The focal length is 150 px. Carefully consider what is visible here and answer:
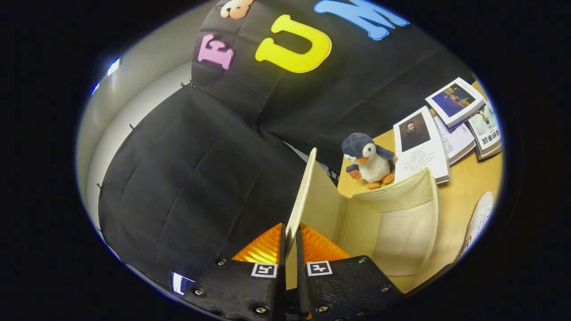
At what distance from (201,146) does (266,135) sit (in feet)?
1.534

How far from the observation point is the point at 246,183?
881 mm

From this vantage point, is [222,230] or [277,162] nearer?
[222,230]

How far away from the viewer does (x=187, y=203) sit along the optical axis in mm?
671

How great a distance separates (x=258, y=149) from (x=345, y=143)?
688 mm

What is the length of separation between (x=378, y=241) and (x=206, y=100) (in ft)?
4.578

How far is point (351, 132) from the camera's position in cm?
76.3

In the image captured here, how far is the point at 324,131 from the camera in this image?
0.854m

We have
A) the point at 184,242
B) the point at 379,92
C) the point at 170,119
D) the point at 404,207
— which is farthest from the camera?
the point at 170,119

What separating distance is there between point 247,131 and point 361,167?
81.0 cm

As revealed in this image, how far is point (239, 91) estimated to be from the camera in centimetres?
81.0

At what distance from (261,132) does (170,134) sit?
684mm

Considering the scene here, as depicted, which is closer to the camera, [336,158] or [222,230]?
[222,230]

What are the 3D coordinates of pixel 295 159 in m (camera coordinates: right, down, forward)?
(0.038, -0.054, 1.073)

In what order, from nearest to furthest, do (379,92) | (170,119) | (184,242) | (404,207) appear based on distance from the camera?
1. (404,207)
2. (379,92)
3. (184,242)
4. (170,119)

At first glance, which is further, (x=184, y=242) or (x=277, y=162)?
(x=277, y=162)

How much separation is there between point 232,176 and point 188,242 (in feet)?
1.856

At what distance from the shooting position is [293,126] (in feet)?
3.037

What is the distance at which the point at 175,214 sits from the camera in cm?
60.8

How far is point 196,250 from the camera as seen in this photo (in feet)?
1.923

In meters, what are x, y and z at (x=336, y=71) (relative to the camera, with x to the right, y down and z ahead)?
(0.202, -0.478, 0.488)

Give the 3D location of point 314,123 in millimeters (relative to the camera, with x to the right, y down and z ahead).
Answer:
(145, -291, 831)

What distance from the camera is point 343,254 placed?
0.255ft
